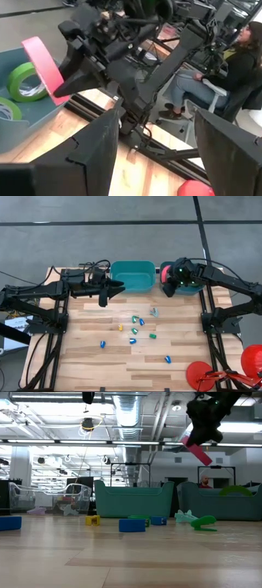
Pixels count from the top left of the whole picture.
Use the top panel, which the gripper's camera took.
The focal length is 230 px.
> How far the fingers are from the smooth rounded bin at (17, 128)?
About 39 cm straight-line.
